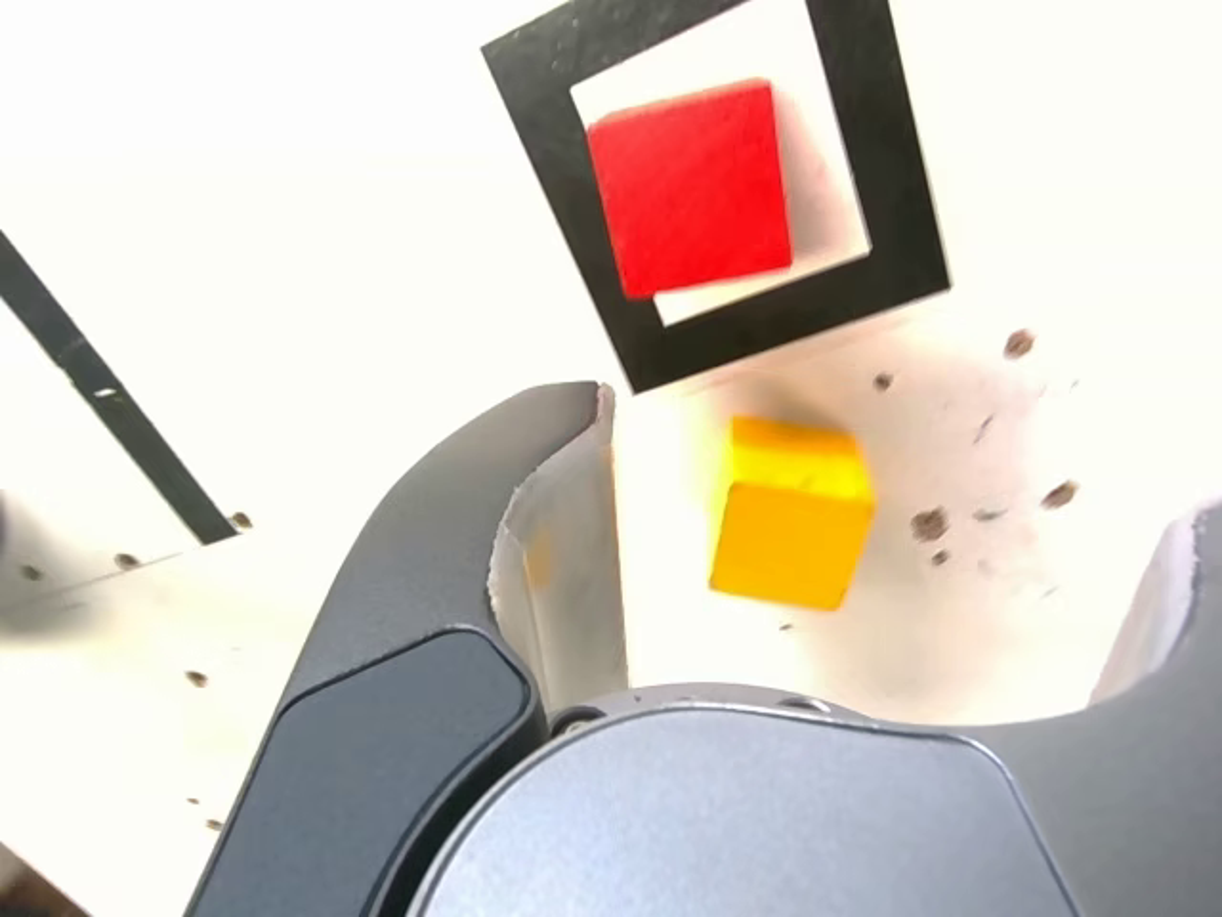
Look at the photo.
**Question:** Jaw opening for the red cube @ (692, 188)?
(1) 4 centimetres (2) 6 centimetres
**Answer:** 1

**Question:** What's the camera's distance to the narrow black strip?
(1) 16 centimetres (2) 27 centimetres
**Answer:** 2

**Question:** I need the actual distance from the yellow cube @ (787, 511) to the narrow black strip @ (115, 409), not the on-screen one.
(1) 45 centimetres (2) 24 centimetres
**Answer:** 2

